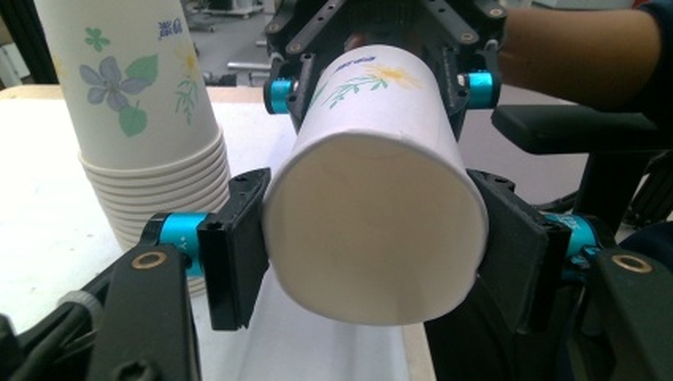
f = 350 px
(1) For my depth test, please say which of the point at (89, 83) and the point at (164, 273) is the farther object.
Solution: The point at (89, 83) is the farther one.
(2) I'm checking: the point at (483, 361) further than 20 centimetres from the camera?
Solution: yes
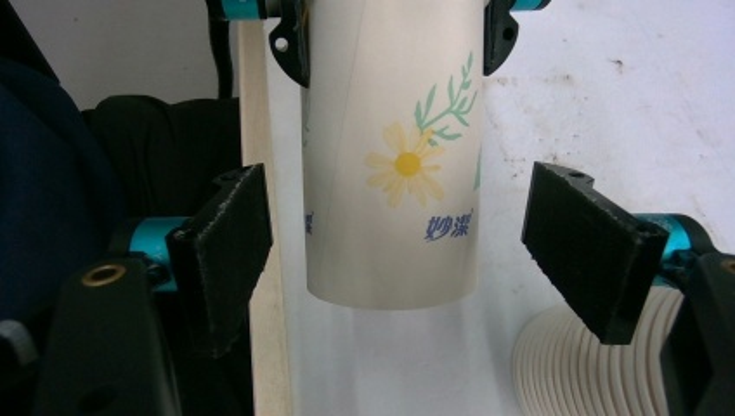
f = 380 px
(3) I'm checking: the point at (300, 331) further than 11 centimetres from the camera?
Solution: yes
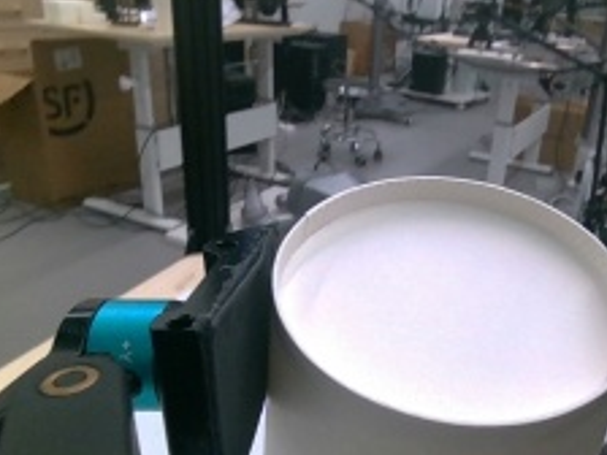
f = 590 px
(4) I'm checking: the point at (331, 142) further than 210 centimetres from the camera?
Solution: yes
